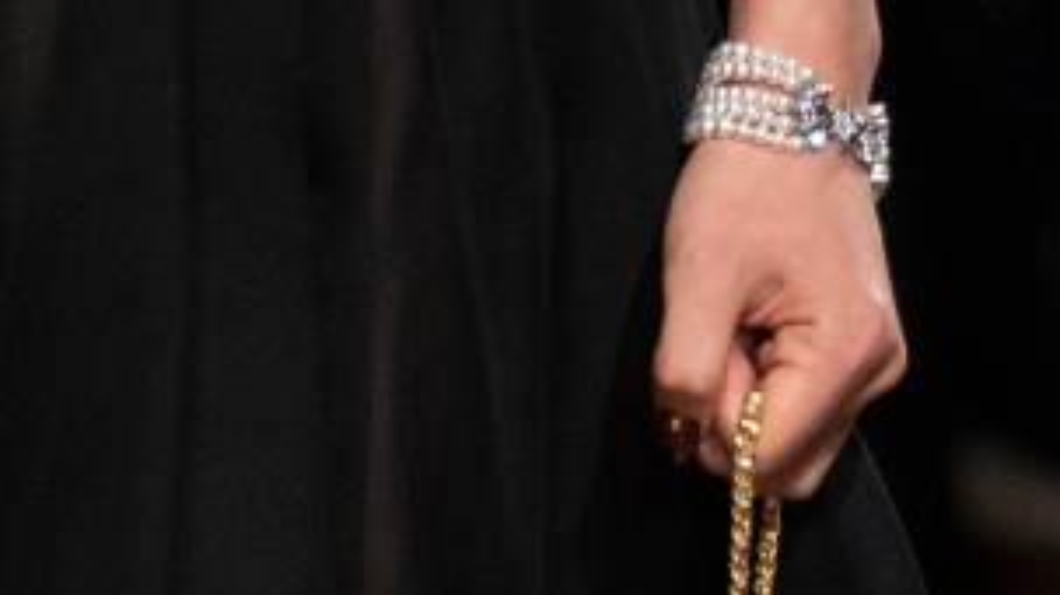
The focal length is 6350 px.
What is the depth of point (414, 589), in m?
1.957
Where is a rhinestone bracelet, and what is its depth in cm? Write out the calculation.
Pixel: (785, 110)
Edge pixels: (701, 78), (890, 148)
Span in pixels = sqrt((890 - 701)^2 + (148 - 78)^2) = 202 px
Real span ≈ 6.3 cm
Depth = focal length * real span / span in pixels = 6350 * 6.3 / 202 = 198.0 cm
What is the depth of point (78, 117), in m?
1.900
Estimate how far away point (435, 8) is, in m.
1.982
